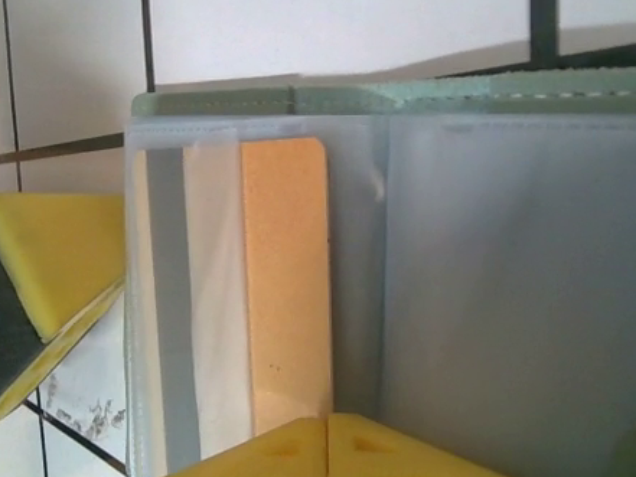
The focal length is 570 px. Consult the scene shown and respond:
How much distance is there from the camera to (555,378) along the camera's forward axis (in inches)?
2.86

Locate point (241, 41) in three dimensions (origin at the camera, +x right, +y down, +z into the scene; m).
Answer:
(-0.016, -0.041, 0.117)

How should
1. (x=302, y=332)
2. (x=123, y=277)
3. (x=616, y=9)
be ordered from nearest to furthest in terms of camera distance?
(x=616, y=9) < (x=302, y=332) < (x=123, y=277)

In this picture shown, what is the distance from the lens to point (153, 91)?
0.468ft

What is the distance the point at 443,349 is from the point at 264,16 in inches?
2.83

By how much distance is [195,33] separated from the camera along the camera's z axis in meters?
0.128

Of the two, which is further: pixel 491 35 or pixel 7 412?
pixel 7 412

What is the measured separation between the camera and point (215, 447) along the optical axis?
115 millimetres

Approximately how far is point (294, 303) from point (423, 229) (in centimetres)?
2.4

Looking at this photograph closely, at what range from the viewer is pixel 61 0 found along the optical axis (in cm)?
17.4

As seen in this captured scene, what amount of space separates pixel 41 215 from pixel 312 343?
0.239ft

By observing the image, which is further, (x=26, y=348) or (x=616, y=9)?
(x=26, y=348)

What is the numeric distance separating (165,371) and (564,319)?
3.39 inches

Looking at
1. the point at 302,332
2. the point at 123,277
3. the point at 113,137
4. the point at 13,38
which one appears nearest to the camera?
the point at 302,332

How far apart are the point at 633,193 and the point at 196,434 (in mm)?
95

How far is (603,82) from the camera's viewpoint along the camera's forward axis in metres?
0.068

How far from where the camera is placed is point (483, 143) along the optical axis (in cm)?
7.7

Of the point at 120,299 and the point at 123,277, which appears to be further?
the point at 120,299

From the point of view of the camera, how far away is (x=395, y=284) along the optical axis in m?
0.090

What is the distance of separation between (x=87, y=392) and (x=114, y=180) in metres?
0.077

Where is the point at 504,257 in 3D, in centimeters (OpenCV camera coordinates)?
(2.5, 0.3, 7.6)

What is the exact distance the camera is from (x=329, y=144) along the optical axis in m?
0.094

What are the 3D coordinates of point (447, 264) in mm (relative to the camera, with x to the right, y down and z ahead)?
(19, 4, 83)
